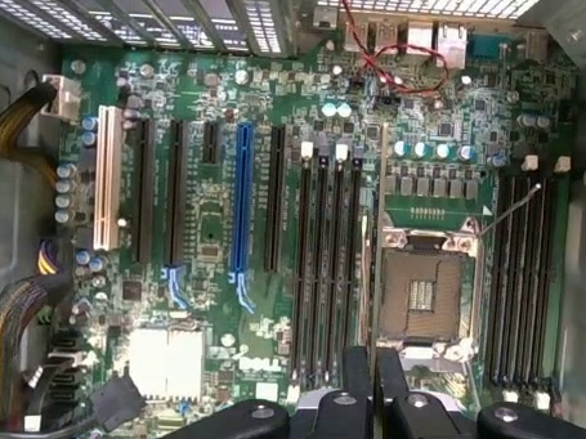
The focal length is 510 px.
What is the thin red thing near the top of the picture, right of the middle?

A red wire

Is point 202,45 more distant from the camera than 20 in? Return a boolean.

False

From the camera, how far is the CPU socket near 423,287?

Looks like 12 in.

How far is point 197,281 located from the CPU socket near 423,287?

Just about 6 in.

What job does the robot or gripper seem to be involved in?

Assembling or servicing a computer

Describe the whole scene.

The camera looks into an open metal computer case with a large green circuit board inside. The board has long dark slots, a white slot and a blue slot, along with many small electronic parts, and bundles of cables run along the left side. Black gripper parts reach in from the bottom edge.

